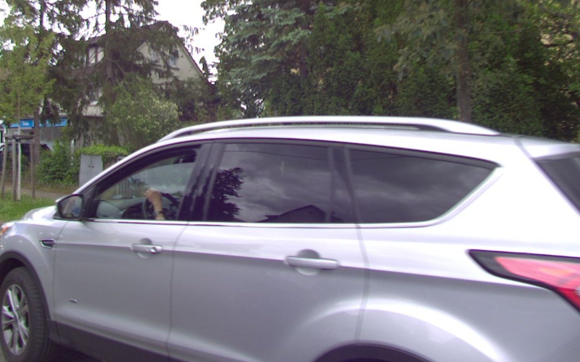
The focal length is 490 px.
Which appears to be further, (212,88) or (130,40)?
(212,88)

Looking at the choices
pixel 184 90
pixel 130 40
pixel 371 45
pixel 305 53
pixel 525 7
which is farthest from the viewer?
pixel 184 90

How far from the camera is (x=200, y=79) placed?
28458 millimetres

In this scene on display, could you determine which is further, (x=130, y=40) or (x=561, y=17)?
(x=130, y=40)

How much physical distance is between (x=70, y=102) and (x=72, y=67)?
1473 millimetres

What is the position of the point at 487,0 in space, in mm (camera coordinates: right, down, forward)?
(1925, -1753, 5019)

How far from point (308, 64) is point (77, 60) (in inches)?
513

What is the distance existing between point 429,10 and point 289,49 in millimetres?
6977

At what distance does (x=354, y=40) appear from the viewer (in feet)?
31.5

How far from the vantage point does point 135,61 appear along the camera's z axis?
23910mm

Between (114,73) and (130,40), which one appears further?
(114,73)

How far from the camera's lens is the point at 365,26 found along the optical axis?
988 cm

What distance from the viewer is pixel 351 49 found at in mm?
9637

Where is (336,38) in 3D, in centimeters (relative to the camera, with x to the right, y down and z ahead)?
(88, -266, 938)

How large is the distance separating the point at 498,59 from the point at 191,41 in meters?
19.4

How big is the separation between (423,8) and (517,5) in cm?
91

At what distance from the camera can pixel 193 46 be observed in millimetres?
23940

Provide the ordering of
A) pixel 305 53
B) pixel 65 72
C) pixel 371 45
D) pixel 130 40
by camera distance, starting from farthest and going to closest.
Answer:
pixel 130 40, pixel 65 72, pixel 305 53, pixel 371 45

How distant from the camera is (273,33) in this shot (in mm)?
10373

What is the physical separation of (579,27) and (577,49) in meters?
0.88

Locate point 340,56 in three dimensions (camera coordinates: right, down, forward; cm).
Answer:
(94, -233, 941)

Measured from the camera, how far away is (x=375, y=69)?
30.8 feet

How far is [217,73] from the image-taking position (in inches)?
1268
